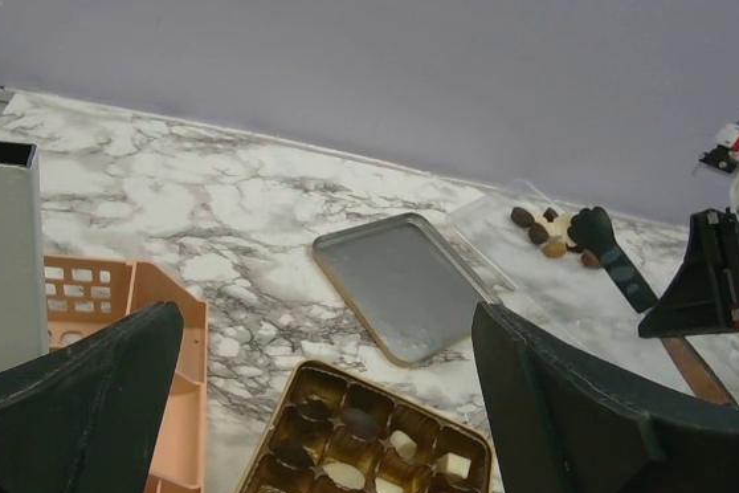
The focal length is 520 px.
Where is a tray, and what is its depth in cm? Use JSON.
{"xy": [395, 271], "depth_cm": 62.7}
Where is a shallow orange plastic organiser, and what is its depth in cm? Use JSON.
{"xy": [89, 290], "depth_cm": 42.9}
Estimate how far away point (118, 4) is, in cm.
60.8
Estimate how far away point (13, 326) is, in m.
0.188
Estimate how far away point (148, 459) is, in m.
0.124
